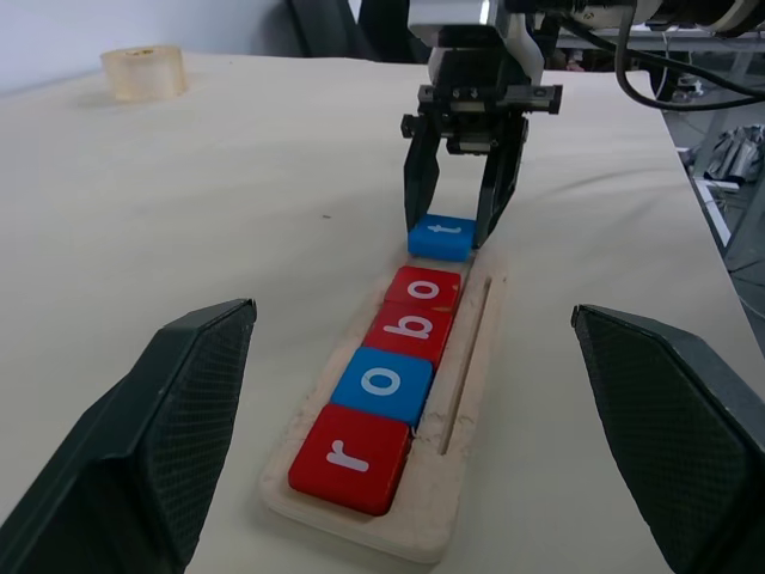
What's the minimum gripper opening that fits around the blue block at (384, 383)?
A. 46 millimeters B. 29 millimeters C. 19 millimeters D. 71 millimeters
Answer: B.
How far from the camera would you say the blue block at (384, 383) is?
A. 160 millimeters B. 250 millimeters
Answer: A.
